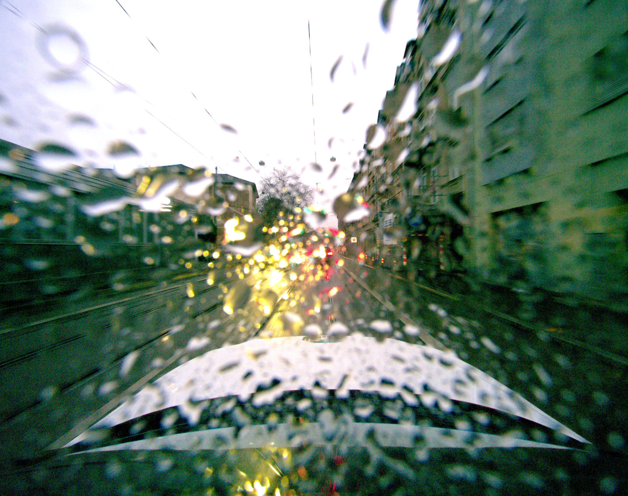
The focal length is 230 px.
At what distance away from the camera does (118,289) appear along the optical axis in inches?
352

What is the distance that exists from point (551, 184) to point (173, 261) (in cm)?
2429

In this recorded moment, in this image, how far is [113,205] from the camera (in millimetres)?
14926

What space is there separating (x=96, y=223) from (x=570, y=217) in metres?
21.4

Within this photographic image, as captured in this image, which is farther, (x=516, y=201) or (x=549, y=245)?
(x=516, y=201)

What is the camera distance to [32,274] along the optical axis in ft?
34.8

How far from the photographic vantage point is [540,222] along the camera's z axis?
7738mm

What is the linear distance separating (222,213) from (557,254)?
151 ft

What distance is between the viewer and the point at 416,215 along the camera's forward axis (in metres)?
10.9

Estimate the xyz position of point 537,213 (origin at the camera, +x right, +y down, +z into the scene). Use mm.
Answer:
(7284, -1085, 7833)

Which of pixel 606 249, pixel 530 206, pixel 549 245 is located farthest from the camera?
pixel 530 206

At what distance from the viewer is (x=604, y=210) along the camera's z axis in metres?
5.85

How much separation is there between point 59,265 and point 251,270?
9572 mm

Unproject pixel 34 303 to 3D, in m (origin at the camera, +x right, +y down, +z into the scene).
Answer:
(-8.42, 1.65, 6.97)

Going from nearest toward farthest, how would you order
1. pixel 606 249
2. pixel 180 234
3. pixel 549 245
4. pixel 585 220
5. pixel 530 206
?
pixel 606 249, pixel 585 220, pixel 549 245, pixel 530 206, pixel 180 234

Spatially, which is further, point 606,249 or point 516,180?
point 516,180

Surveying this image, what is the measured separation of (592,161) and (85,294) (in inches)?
597

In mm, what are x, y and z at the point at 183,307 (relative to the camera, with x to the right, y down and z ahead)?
(-3505, 1564, 6107)

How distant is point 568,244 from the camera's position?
6.58m

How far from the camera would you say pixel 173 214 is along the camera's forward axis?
20.8 m

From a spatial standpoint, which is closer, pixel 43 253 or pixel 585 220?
pixel 585 220

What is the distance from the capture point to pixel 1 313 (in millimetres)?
5668

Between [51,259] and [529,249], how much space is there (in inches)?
780
